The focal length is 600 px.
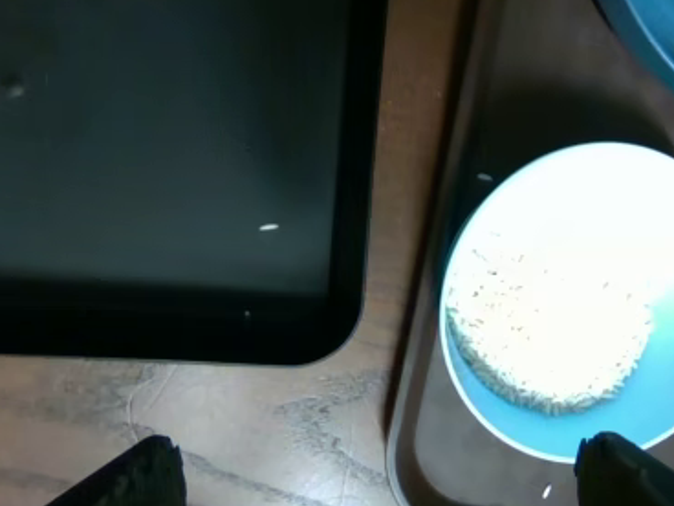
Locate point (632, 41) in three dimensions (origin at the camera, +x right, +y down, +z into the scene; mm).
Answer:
(113, -81, 220)

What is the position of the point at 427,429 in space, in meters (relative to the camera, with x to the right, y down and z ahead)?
(0.041, 0.079, 0.262)

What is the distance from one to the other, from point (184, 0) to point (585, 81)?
166mm

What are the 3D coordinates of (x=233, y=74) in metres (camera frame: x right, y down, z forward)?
(-0.040, -0.070, 0.236)

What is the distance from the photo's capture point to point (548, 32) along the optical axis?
24.3 centimetres

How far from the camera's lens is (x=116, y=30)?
0.231 metres

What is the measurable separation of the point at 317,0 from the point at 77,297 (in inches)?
5.96

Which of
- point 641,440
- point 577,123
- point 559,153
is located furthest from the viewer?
point 577,123

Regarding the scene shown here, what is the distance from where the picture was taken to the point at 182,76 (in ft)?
0.771

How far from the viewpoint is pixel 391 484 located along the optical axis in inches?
10.60

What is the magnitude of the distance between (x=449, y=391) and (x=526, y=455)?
0.050 m

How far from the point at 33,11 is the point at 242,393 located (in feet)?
0.555

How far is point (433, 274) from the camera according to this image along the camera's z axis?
0.250 meters

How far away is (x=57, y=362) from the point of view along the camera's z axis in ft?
0.821

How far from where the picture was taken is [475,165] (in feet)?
0.812

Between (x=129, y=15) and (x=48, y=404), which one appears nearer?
(x=129, y=15)

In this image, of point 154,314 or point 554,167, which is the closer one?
point 554,167

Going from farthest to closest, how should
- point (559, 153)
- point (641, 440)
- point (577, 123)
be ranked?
point (577, 123) > point (641, 440) > point (559, 153)

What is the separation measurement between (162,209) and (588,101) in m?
0.183

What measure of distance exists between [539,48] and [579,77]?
0.022m

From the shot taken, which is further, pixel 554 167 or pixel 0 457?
pixel 0 457

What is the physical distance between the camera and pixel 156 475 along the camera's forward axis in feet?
0.295

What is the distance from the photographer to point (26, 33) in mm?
229
